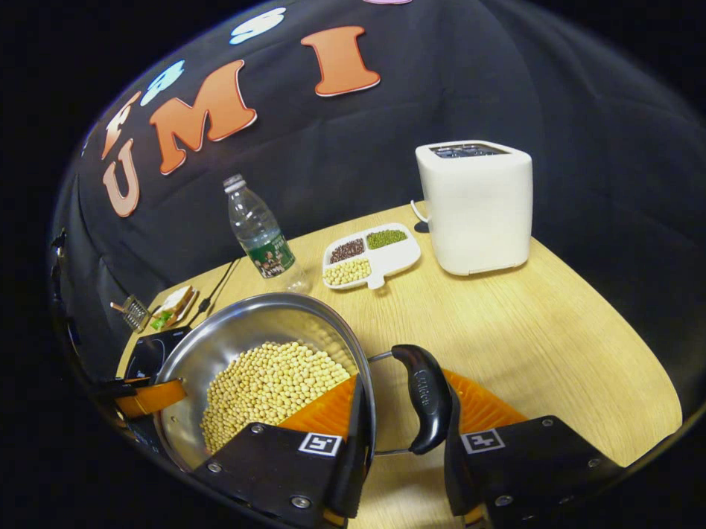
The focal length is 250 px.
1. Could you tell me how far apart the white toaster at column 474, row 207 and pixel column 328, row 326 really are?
About 0.179m.
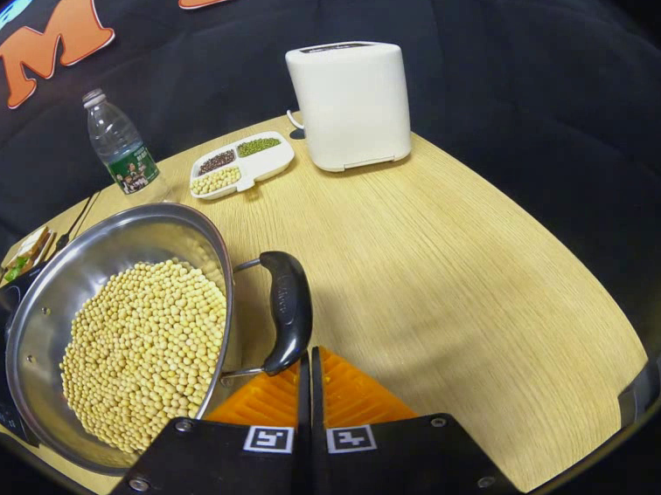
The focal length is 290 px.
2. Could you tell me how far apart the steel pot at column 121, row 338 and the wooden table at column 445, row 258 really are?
About 0.274m.
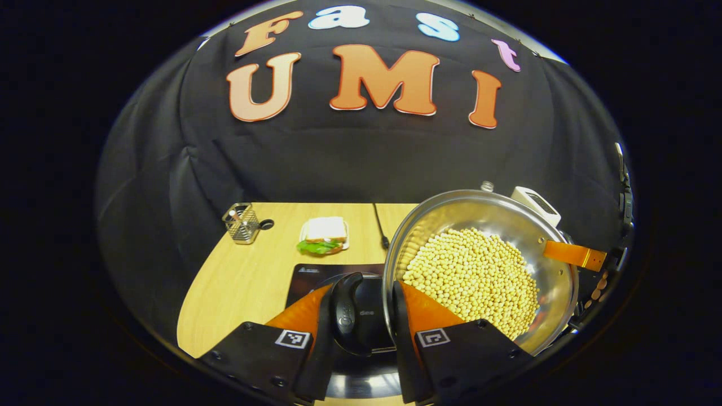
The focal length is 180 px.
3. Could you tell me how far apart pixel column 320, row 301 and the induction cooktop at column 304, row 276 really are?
About 0.268m.
